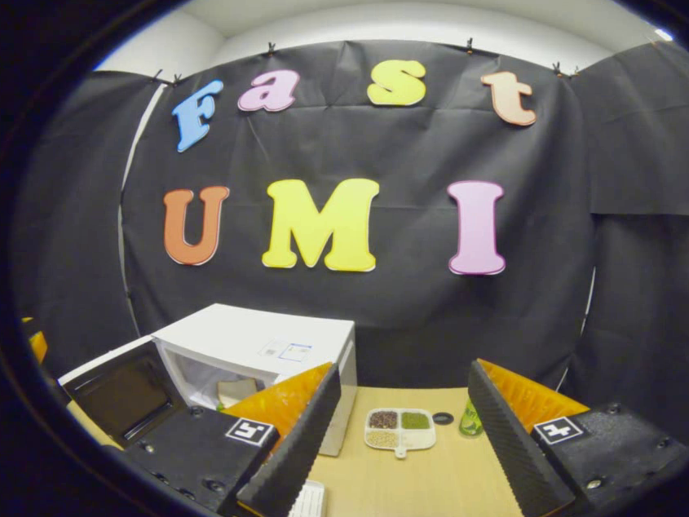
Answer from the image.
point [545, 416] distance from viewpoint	6.1 cm
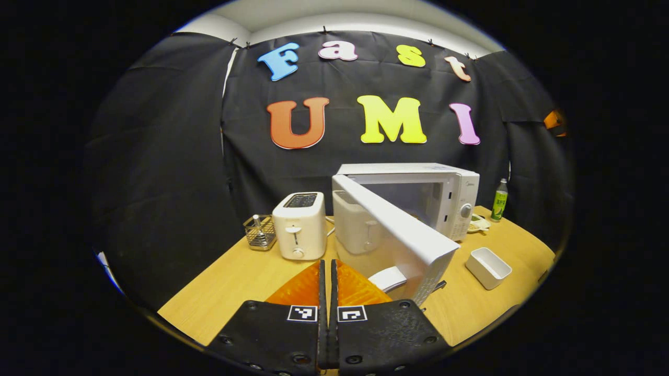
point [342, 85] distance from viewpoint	68.9 cm
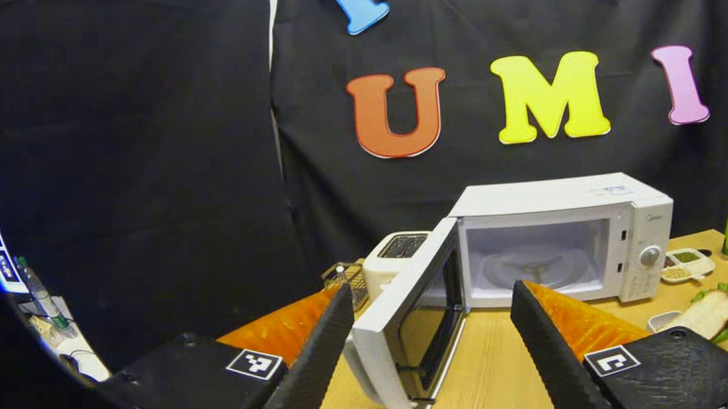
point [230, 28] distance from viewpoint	76.2 cm
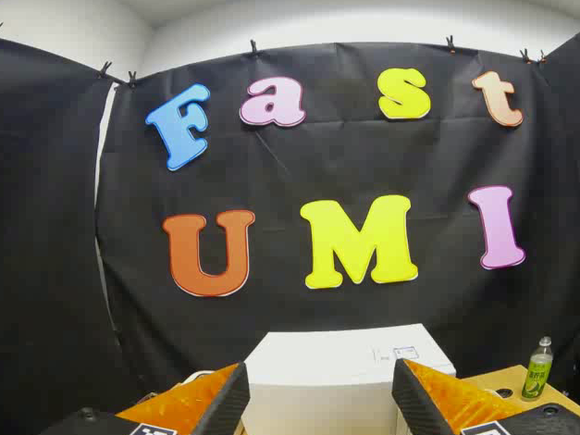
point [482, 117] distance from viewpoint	82.1 cm
